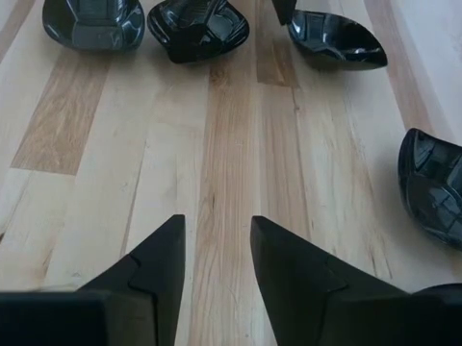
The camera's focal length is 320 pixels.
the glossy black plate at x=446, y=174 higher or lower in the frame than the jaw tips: higher
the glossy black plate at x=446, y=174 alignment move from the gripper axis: right 0.173 metres, down 0.022 metres
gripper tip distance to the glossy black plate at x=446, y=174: 0.208 metres
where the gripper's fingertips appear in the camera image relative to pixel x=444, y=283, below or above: above
